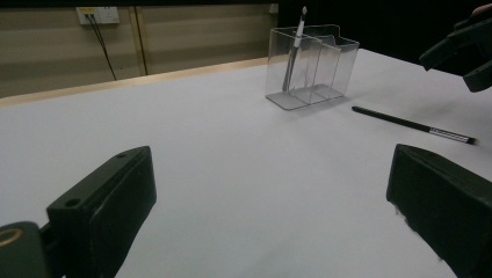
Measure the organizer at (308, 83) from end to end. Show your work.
Physical size ≈ 13.0 cm
Endpoints: (268, 67), (352, 67)
Size in pixels = 352 − 268 = 84 px
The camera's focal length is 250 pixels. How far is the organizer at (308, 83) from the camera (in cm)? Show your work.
Depth = focal length × physical size / size in pixels = 250 × 13.0 / 84 = 38.7 cm
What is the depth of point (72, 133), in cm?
29.0
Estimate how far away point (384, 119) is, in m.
0.352
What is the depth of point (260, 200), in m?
0.218
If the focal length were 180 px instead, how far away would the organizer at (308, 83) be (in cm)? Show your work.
Depth = focal length × physical size / size in pixels = 180 × 13.0 / 84 = 27.9 cm
